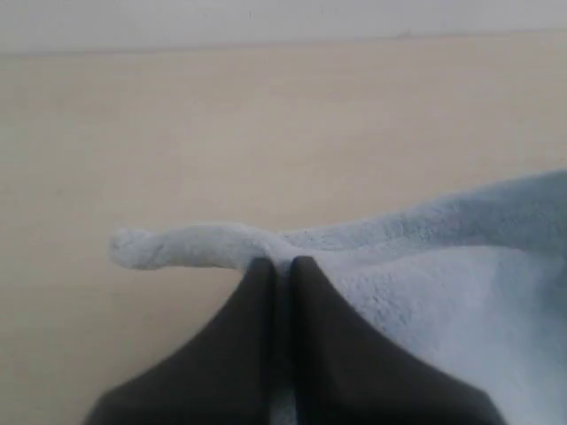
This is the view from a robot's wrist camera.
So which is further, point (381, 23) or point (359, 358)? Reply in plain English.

Point (381, 23) sits farther back.

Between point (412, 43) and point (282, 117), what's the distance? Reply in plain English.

25.5 centimetres

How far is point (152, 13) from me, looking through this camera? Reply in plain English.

It's about 50.4 centimetres away.

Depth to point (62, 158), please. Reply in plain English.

It's about 45.2 centimetres away.

